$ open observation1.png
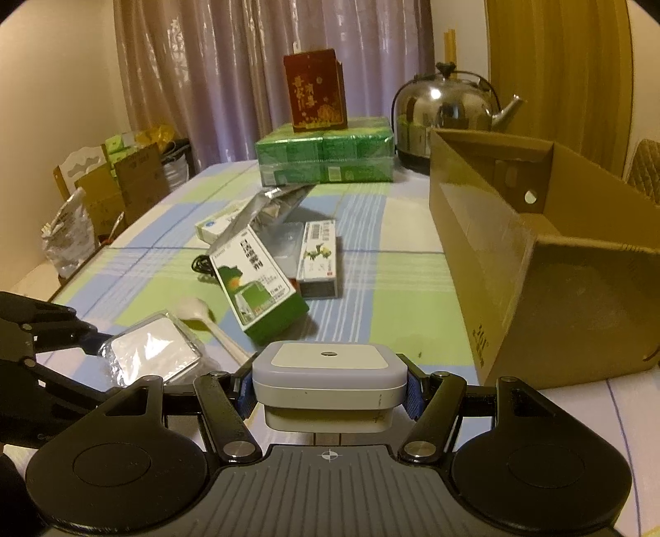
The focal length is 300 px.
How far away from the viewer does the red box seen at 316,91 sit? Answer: Around 51.3 cm.
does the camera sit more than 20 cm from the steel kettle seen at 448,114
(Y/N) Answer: Y.
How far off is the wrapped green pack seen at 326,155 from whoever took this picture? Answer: Around 54.1 cm.
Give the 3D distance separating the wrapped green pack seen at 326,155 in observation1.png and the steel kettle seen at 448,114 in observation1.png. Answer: Around 26.3 cm.
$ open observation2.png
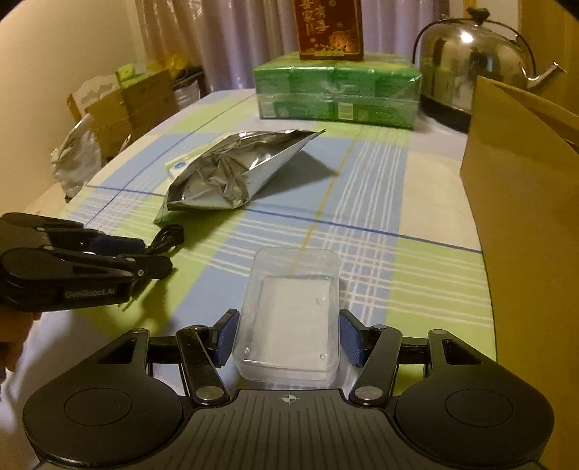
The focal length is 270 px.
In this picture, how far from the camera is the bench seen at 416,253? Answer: Around 20.5 cm.
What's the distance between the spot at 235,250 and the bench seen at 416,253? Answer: Around 15.2 cm.
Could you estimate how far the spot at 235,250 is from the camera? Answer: Around 22.9 cm.
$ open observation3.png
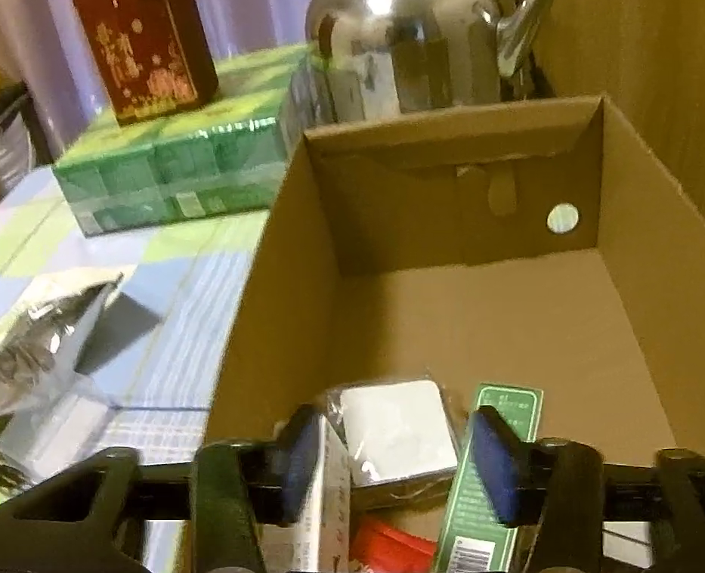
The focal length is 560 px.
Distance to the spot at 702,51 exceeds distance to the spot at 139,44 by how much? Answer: Around 8.4 cm.
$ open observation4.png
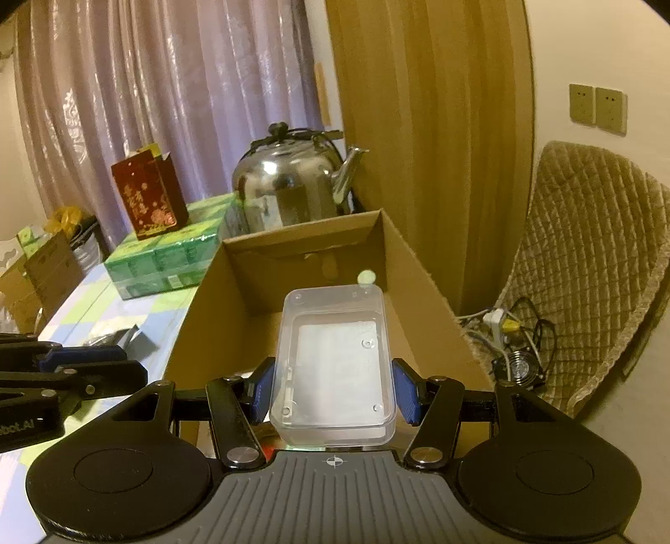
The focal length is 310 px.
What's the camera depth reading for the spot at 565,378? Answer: Around 53.7 cm.
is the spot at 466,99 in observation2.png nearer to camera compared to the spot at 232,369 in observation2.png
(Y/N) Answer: N.
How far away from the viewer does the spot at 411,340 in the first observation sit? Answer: Around 25.9 cm.
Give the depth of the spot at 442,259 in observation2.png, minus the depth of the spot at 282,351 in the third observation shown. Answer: -9.3 cm.
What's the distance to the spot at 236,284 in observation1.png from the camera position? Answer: Around 27.4 cm.
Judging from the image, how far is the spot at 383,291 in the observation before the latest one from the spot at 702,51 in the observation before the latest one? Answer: Around 55.2 cm.
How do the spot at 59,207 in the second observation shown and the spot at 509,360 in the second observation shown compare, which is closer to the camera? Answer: The spot at 509,360 in the second observation shown.
